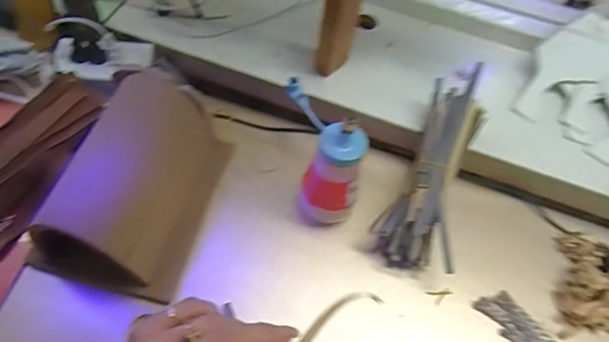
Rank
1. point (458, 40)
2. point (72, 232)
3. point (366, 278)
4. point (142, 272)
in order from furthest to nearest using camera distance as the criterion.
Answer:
point (458, 40), point (366, 278), point (142, 272), point (72, 232)

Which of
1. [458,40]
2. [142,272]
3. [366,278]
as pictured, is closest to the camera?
[142,272]

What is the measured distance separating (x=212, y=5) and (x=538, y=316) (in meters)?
0.553

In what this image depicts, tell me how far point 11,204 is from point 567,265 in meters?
0.629

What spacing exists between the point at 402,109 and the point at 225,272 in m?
0.317

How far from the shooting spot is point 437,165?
0.521 m

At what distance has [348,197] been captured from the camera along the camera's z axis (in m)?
0.504

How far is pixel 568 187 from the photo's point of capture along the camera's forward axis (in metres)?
0.574

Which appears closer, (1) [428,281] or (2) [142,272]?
(2) [142,272]

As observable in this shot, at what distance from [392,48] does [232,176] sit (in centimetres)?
30.4

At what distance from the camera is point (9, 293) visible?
0.448 m

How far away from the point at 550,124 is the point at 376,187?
0.247 metres

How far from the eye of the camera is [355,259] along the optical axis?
0.520m

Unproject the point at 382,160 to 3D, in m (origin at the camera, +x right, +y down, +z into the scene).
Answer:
(0.098, -0.013, 0.583)

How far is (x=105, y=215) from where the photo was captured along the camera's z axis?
16.69 inches

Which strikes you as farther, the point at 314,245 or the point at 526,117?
the point at 526,117

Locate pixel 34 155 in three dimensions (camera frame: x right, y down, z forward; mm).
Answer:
(-295, -16, 485)

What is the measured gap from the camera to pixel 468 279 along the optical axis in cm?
51.8

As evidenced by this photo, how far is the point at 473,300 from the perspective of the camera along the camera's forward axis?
503 millimetres

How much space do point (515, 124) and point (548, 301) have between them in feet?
0.730

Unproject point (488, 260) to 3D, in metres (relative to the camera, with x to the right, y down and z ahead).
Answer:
(0.213, 0.103, 0.540)

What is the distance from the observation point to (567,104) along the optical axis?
0.617 metres

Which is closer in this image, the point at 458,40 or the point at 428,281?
the point at 428,281
